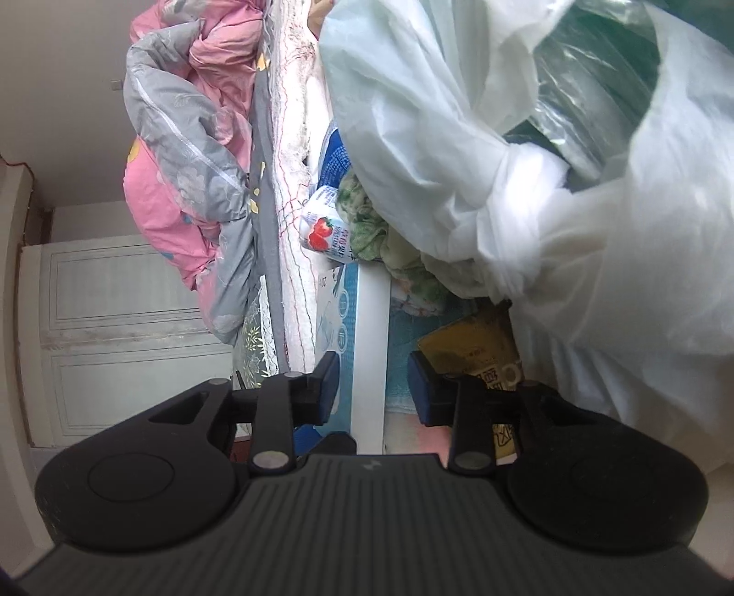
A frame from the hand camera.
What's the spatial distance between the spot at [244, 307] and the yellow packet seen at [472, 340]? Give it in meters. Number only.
1.002
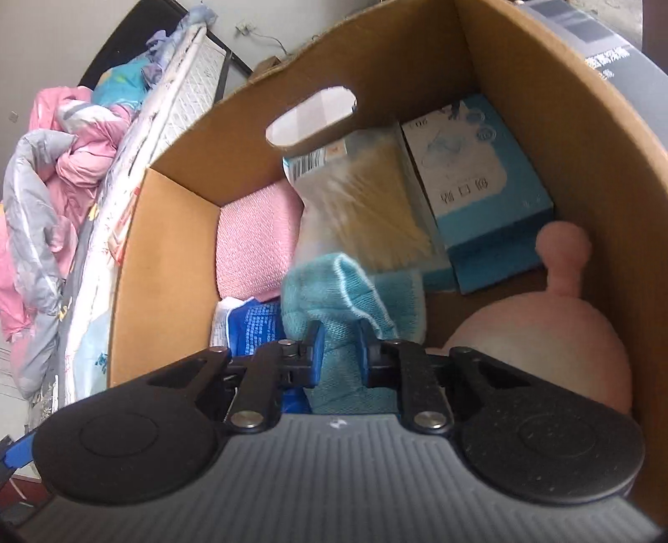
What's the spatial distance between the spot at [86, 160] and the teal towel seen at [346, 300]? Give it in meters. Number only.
1.136
